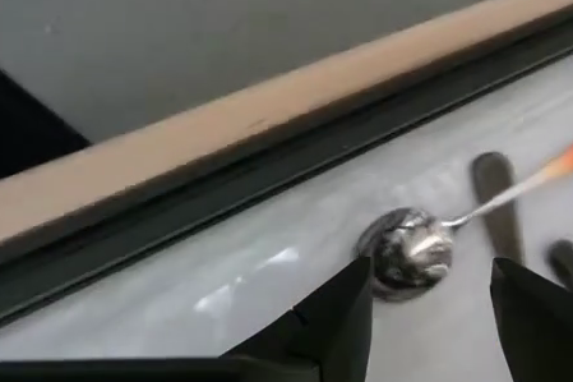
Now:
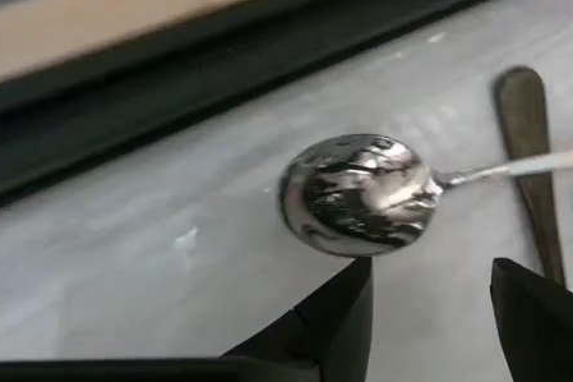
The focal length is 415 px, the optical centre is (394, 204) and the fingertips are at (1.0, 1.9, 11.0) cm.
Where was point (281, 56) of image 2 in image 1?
[312, 158]
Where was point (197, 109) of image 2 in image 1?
[260, 194]
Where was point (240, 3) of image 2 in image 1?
[281, 125]
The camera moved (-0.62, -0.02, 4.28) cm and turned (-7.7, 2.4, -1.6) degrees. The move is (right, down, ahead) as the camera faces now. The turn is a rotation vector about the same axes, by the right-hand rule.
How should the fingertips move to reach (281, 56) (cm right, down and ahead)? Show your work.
Same point in image 1: (312, 158)
Lens distortion: small
With the camera's turn undone = (312, 158) rotated by (7.7, -2.4, 1.6) degrees = (294, 97)
Disparity in y = 97 - 56 = 41 px
Pixels from centre = 97 - 204 = -107 px
Depth = (focal length * move down - pixels from centre * move ahead) / disparity = (415 * (-0.02) - (-107) * 4.28) / 41 = (-8.3 - (-457.96)) / 41 = 449.66 / 41 = 11.0 cm
Right of the camera = (x - centre x) * depth / focal length = (281 - 394) * 11.0 / 415 = -3.0 cm
Down from the camera = (y - centre y) * depth / focal length = (56 - 204) * 11.0 / 415 = -3.9 cm
From the fingertips = (right, down, depth) - fingertips = (-3.0, -3.9, 11.0) - (1.0, 1.9, 11.0) = (-4.0, -5.8, 0.0) cm
Is that point where the fingertips would close? no
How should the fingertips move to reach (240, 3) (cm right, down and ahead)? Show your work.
Same point in image 1: (281, 125)
Lens distortion: small
With the camera's turn undone = (281, 125) rotated by (7.7, -2.4, 1.6) degrees = (261, 60)
Disparity in y = 60 - 3 = 57 px
Pixels from centre = 60 - 204 = -144 px
Depth = (focal length * move down - pixels from centre * move ahead) / disparity = (415 * (-0.02) - (-144) * 4.28) / 57 = (-8.3 - (-616.32)) / 57 = 608.02 / 57 = 10.7 cm
Right of the camera = (x - centre x) * depth / focal length = (240 - 394) * 10.7 / 415 = -4.0 cm
Down from the camera = (y - centre y) * depth / focal length = (3 - 204) * 10.7 / 415 = -5.2 cm
From the fingertips = (right, down, depth) - fingertips = (-4.0, -5.2, 10.7) - (1.0, 1.9, 11.0) = (-5.0, -7.1, -0.3) cm
Is that point where the fingertips would close? no
